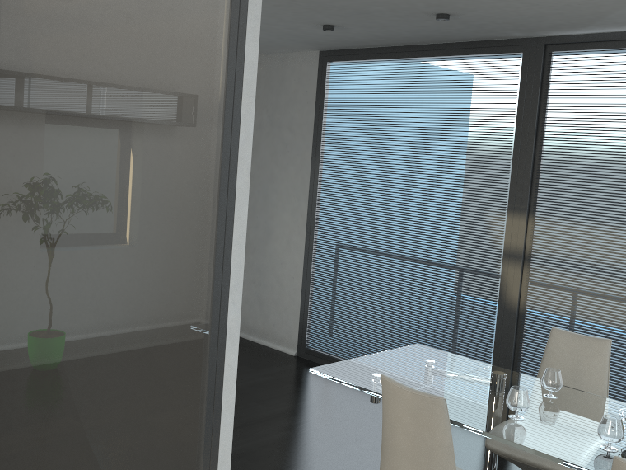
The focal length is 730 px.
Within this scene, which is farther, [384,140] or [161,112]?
[384,140]

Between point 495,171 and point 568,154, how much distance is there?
0.54 meters

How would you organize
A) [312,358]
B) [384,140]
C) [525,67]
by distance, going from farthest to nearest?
[312,358]
[384,140]
[525,67]

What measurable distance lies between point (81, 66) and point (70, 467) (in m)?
0.97

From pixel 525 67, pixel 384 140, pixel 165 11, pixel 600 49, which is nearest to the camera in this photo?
pixel 165 11

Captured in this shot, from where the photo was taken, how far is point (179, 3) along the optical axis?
6.04 ft

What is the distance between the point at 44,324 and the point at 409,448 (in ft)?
5.50

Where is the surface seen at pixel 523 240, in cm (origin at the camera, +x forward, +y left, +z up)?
(507, -144, -4)

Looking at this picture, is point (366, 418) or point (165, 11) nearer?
point (165, 11)

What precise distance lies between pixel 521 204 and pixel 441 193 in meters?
0.65

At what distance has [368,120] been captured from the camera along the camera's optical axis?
5958 millimetres

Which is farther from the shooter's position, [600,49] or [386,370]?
[600,49]

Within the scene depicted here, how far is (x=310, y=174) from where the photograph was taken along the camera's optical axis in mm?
6408

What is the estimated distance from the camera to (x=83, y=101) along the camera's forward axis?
1.68 meters

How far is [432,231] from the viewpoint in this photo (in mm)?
5569

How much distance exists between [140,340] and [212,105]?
0.66m

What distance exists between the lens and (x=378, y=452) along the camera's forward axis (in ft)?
15.1

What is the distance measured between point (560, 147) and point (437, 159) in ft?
3.10

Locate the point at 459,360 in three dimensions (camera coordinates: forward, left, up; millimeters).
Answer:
(4102, -806, -693)

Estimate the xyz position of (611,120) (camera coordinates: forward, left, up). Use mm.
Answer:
(4669, -1875, 719)

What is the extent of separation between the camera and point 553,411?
339 cm

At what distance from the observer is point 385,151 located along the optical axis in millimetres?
5860

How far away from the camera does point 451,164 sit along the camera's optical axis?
5454mm
